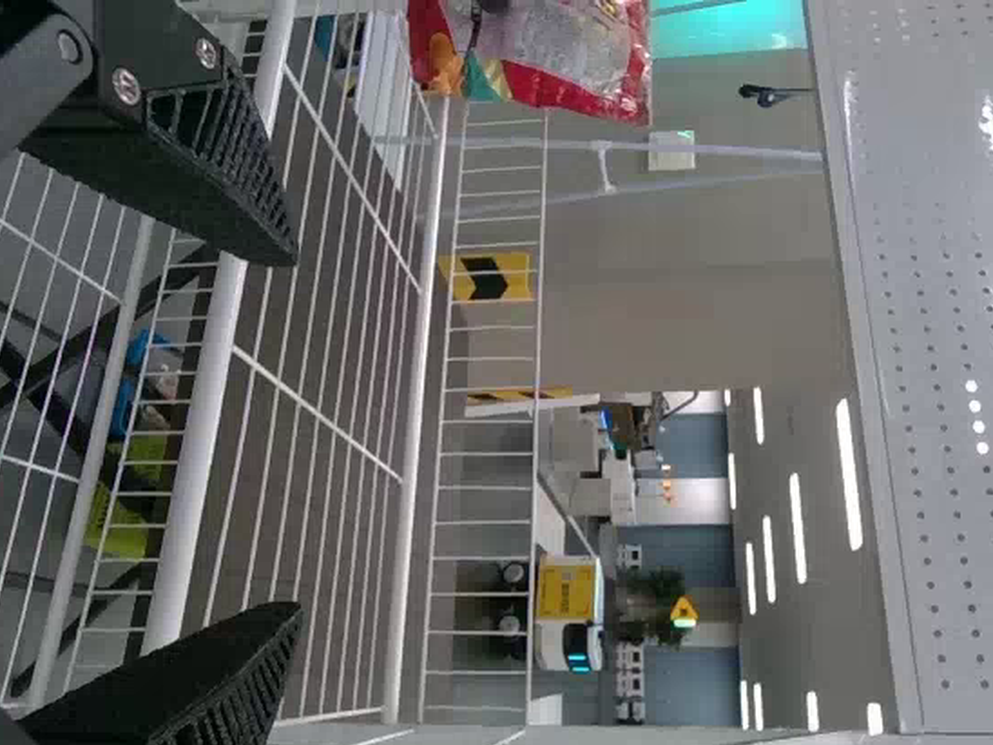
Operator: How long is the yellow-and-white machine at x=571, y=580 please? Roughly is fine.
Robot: 75 cm
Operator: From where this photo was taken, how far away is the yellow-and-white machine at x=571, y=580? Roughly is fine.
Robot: 482 cm
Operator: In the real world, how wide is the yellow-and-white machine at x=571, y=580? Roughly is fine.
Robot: 44 cm
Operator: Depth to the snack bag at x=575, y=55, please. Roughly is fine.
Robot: 59 cm
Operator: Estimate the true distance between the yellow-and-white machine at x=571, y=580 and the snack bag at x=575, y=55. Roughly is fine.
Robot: 443 cm
